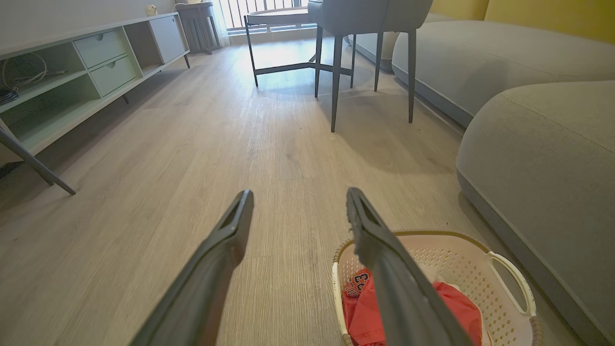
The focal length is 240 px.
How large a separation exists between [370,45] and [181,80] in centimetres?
160.4

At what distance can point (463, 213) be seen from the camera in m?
0.674

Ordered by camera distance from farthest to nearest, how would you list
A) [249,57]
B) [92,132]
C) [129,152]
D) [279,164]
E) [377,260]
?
[249,57]
[92,132]
[129,152]
[279,164]
[377,260]

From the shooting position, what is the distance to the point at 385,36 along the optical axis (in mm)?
1626

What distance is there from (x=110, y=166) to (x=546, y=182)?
145.9 centimetres

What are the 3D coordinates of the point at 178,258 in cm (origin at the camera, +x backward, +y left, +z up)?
(-64.0, 35.1, -25.8)

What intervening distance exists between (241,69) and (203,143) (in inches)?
48.30

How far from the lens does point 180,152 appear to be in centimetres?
107.8

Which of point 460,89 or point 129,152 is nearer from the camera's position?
point 460,89

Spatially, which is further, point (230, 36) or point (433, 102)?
point (230, 36)

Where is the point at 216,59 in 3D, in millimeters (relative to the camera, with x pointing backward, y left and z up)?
(-2508, 958, 1132)

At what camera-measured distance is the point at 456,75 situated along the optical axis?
3.267 feet

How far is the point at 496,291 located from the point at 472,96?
2.617 feet

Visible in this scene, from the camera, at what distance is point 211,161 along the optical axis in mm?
1004

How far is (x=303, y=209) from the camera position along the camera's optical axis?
74.7cm

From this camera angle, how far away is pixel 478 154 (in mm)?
578

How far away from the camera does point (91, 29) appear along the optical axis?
46.08 inches

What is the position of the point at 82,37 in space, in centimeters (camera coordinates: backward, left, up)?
(-111.2, 111.6, 63.5)

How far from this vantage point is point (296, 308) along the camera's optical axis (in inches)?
19.78

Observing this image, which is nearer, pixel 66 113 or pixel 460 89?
pixel 460 89

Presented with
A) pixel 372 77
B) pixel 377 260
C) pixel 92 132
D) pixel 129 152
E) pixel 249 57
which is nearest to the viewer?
pixel 377 260

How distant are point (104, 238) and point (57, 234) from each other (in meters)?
0.193

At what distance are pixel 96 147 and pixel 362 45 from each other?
205.6cm
